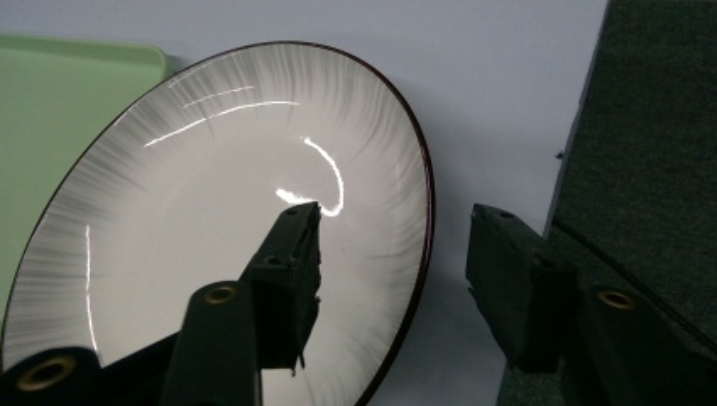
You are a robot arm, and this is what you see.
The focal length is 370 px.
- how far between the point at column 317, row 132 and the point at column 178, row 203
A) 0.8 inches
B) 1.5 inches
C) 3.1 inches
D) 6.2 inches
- C
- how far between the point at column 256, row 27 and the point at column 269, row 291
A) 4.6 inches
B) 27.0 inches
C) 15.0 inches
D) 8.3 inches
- D
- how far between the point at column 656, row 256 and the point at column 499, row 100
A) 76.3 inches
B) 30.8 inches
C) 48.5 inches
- B
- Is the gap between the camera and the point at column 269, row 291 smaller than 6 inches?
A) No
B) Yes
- B
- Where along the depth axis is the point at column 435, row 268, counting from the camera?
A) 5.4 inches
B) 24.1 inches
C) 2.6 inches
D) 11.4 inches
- A
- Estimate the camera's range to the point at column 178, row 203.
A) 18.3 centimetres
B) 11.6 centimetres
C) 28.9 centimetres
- A
